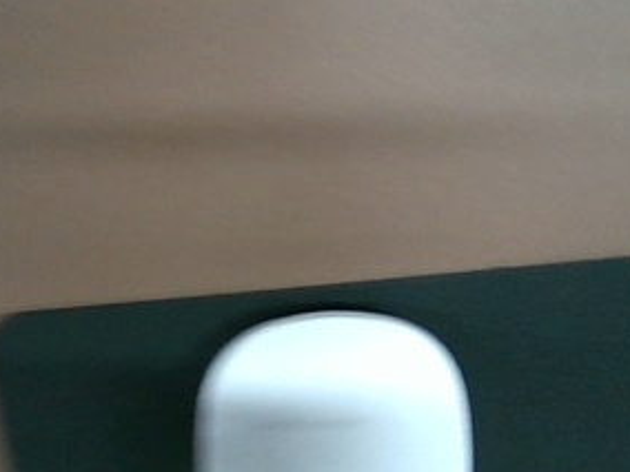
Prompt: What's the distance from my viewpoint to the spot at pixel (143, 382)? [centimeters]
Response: 20.1 cm

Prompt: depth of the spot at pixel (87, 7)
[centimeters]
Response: 17.0 cm

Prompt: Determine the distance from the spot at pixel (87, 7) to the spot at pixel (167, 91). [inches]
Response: 0.9 in

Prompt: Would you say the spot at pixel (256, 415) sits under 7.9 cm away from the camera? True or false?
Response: false

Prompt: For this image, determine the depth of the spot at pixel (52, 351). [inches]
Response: 7.7 in

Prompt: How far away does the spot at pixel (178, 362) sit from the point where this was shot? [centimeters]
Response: 20.0 cm

